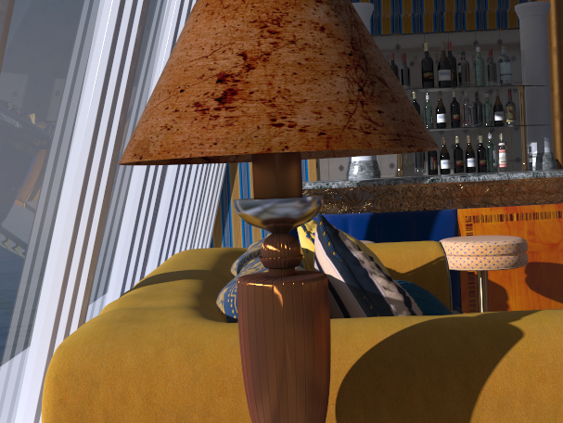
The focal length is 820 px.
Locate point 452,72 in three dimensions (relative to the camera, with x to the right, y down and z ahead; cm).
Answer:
(110, -90, 532)

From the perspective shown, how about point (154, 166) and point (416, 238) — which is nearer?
point (416, 238)

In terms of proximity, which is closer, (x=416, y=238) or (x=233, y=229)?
(x=416, y=238)

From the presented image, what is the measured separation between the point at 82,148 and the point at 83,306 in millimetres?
619

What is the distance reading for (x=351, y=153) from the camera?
135 cm

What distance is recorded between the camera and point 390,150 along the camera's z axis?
129cm

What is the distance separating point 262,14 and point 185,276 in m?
1.09

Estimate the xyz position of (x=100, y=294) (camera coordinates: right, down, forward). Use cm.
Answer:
(-451, 207, 2047)

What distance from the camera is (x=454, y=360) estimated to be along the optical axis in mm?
1323

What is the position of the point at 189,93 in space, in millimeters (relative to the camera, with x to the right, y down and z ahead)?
(-114, -146, 1011)

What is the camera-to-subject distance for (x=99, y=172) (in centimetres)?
317

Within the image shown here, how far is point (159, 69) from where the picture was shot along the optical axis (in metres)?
5.22

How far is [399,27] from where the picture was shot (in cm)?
1061

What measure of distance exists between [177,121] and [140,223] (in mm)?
3738

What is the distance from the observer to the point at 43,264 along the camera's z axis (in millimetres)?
19883

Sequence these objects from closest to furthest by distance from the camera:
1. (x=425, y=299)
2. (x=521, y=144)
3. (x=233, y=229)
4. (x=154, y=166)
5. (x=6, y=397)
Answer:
(x=425, y=299) < (x=6, y=397) < (x=154, y=166) < (x=521, y=144) < (x=233, y=229)

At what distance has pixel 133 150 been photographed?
1.05m

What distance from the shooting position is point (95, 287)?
20.4 m

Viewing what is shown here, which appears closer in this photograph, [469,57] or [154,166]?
[154,166]

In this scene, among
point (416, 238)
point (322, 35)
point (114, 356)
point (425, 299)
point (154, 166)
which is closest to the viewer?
point (322, 35)

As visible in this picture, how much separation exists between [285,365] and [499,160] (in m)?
4.61

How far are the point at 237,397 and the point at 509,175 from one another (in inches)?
120

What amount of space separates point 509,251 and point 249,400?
2582 millimetres
